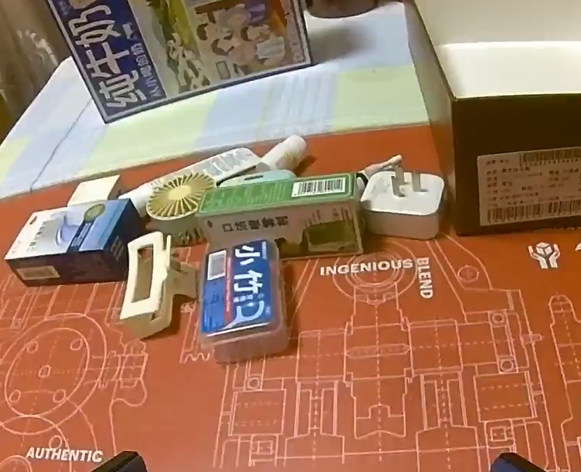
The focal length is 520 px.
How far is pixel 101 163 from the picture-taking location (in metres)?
0.586

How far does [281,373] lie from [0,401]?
0.236 metres

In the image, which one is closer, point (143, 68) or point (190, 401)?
point (190, 401)

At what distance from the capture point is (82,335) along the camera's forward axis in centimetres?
39.5

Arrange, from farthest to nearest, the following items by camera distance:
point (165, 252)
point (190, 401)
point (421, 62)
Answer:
point (421, 62)
point (165, 252)
point (190, 401)

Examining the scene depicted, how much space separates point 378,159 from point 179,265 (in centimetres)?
20.1

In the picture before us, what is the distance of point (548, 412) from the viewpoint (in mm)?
265

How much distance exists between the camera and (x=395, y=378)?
307mm

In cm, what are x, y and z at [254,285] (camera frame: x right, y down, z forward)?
(-2.4, 3.2, 34.5)

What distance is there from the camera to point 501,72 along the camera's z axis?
54.3cm

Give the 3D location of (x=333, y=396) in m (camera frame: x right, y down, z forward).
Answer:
(0.026, 0.096, 0.307)

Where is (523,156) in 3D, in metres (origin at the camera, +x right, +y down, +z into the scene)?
(0.151, -0.057, 0.322)

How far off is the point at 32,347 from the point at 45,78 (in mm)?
1757

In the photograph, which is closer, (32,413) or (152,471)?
(152,471)

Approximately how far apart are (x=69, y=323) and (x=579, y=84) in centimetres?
55.9

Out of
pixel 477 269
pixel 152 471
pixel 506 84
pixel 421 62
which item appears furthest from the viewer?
pixel 506 84

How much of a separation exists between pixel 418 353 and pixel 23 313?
1.124 feet

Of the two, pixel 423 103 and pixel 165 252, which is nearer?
pixel 165 252

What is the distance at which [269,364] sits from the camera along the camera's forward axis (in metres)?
0.335

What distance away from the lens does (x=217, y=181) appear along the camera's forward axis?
1.611 feet

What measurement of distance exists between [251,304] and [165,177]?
0.212m

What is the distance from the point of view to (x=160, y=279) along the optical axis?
0.379 m

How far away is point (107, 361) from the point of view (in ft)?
1.207
